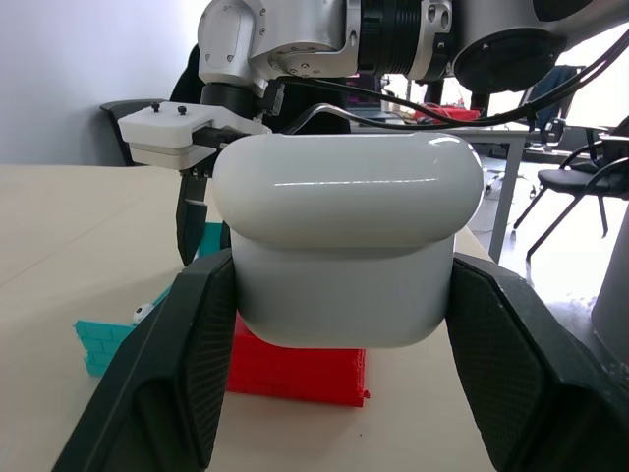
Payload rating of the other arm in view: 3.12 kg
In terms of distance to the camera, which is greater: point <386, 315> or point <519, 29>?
point <519, 29>
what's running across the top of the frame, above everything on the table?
a robot arm
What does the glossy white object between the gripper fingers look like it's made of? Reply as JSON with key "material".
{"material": "plastic"}
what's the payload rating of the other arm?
The other arm's payload rating is 3.12 kg.
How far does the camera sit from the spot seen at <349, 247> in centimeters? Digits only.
8.0
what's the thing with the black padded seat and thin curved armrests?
an office chair
